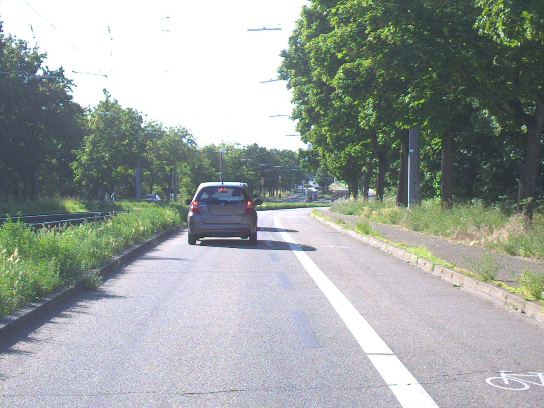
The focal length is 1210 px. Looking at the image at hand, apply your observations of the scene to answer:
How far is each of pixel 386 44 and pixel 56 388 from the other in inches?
846

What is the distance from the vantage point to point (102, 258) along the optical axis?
18962 millimetres

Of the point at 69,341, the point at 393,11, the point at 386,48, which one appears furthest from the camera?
the point at 386,48

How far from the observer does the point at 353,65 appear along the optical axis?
3030 centimetres

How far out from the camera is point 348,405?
825cm

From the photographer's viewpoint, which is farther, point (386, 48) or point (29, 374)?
point (386, 48)

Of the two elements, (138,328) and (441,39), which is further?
(441,39)

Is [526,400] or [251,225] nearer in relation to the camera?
[526,400]

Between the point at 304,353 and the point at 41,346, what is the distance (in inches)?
93.4

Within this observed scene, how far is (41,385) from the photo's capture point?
8777mm

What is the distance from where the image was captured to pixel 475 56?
28487mm

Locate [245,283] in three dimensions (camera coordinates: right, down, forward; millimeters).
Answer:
(-391, 1161, 17701)

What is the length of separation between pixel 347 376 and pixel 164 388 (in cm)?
154

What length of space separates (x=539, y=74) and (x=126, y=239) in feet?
33.3

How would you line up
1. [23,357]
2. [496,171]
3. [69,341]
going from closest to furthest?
[23,357], [69,341], [496,171]

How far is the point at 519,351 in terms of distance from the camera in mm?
11208

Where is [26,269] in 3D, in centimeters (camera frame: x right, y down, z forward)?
(-281, 75, 1379)

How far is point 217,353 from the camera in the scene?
10543mm

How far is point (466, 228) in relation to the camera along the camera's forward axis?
2959 centimetres

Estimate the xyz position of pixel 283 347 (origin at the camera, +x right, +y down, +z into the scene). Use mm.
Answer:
(104, 1290, 10954)

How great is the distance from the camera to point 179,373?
9332mm

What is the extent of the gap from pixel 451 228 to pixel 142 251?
11.3m

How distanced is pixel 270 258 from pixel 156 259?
2.22 meters
